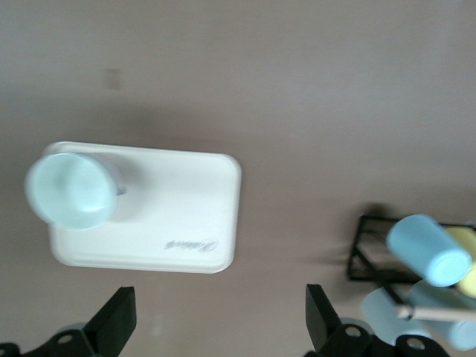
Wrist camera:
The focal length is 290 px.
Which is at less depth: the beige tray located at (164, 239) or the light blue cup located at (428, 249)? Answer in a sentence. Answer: In the depth comparison of the beige tray located at (164, 239) and the light blue cup located at (428, 249), the closer one is the light blue cup.
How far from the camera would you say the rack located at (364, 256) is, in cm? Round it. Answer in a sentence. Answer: Along the camera's viewing axis, the rack located at (364, 256) is 49cm out.
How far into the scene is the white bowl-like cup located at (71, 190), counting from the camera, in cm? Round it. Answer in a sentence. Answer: The camera is separated from the white bowl-like cup located at (71, 190) by 46cm.
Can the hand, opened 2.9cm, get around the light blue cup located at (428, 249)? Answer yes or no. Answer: no
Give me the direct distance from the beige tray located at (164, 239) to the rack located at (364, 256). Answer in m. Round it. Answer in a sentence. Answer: As the crow flies, the beige tray located at (164, 239) to the rack located at (364, 256) is 0.35m.
